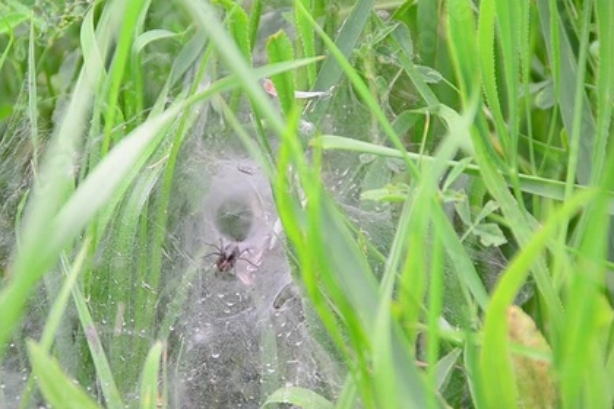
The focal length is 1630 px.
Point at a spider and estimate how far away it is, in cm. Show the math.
Position in the image: (227, 256)
Edges: (205, 256), (255, 265)
Size in the image = √((255 − 205)² + (265 − 256)²) = 51 px
Physical size ≈ 2.7 cm
Distance = focal length × physical size ÷ size in the image = 1630 × 2.7 ÷ 51 = 86.3 cm
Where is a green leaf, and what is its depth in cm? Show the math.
Position in the image: (282, 79)
Edges: (277, 32), (287, 114)
Size in the image = √((287 − 277)² + (114 − 32)²) = 83 px
Physical size ≈ 4.1 cm
Distance = focal length × physical size ÷ size in the image = 1630 × 4.1 ÷ 83 = 80.5 cm
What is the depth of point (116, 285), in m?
0.83
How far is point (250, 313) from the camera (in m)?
0.84
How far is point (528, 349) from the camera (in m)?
0.70
